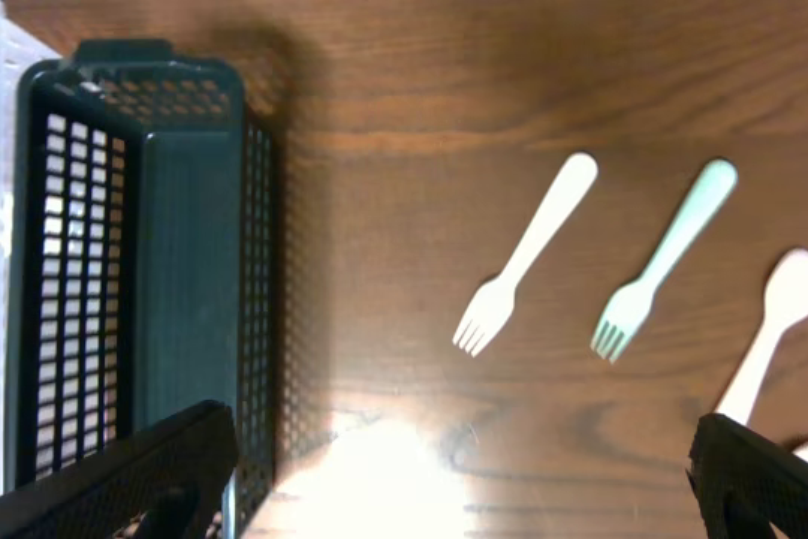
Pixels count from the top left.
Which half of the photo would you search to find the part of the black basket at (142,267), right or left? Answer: left
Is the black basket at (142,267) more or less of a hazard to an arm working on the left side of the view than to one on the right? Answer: more
